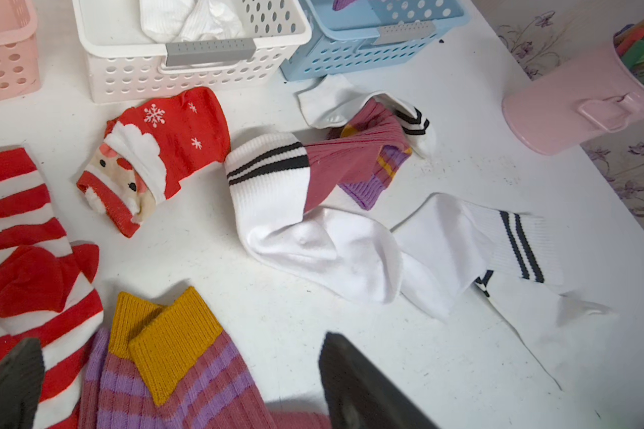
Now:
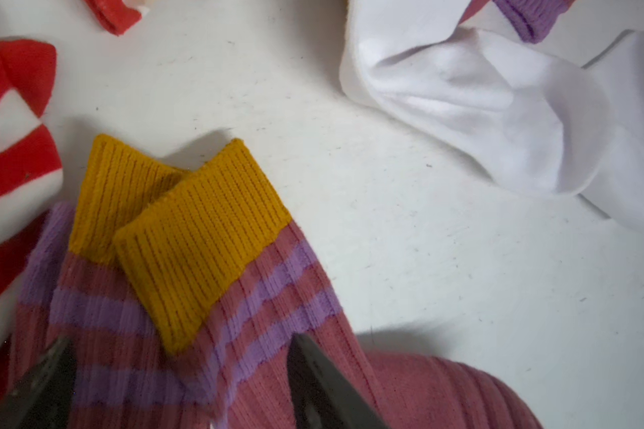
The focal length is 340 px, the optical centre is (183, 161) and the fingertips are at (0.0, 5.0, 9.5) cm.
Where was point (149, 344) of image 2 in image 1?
[147, 402]
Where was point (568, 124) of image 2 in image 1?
[385, 261]
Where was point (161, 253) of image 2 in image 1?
[151, 352]
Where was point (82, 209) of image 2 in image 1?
[114, 330]
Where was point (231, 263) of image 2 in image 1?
[188, 357]
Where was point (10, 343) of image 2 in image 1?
[80, 402]
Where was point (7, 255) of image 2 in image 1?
[80, 355]
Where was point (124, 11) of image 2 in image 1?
[131, 226]
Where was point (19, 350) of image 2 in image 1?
[86, 405]
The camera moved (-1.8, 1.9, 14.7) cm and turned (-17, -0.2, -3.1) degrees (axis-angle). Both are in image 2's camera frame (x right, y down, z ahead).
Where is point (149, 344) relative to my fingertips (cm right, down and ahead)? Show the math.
In image 1: (147, 402)
Lens distortion: small, but non-square pixels can throw off triangulation
Depth ≈ 11.2 cm
Right of the camera ≈ -1.1 cm
Down from the camera ≈ 5.7 cm
From the fingertips = (right, down, depth) - fingertips = (-1.1, 5.7, 11.2) - (0.0, 5.0, 9.5) = (-1.1, 0.7, 1.7) cm
Would the fingertips close on that exact spot? maybe
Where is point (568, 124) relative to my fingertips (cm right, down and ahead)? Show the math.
In image 1: (385, 261)
Lens distortion: small
Without the rotation = (385, 261) rotated by (17, 0.2, 3.1) degrees = (375, 168)
Shift in x = 375 - 568 = -193 px
Pixels from centre = 375 - 183 = 192 px
Depth = (focal length × move right - pixels from centre × move ahead) / shift = (340 × (-1.8) - 192 × 14.7) / (-193) = (-612 - 2822.4) / (-193) = -3434.4 / (-193) = 17.8 cm
Right of the camera = (x - centre x) × depth / focal length = (568 - 183) × 17.8 / 340 = 20.2 cm
Down from the camera = (y - centre y) × depth / focal length = (124 - 161) × 17.8 / 340 = -1.9 cm
From the fingertips = (right, down, depth) - fingertips = (20.2, -1.9, 17.8) - (0.0, 5.0, 9.5) = (20.2, -6.9, 8.3) cm
Would the fingertips close on that exact spot? no
